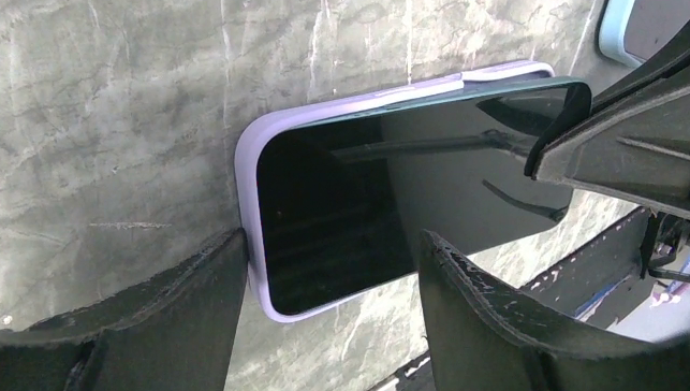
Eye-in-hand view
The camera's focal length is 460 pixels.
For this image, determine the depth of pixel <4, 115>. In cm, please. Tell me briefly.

Somewhere near 10.4 cm.

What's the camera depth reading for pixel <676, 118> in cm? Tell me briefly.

Roughly 18.4 cm from the viewpoint.

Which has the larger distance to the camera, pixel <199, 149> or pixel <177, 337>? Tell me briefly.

I think pixel <199, 149>.

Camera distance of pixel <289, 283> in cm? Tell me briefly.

I'd estimate 15.9 cm.

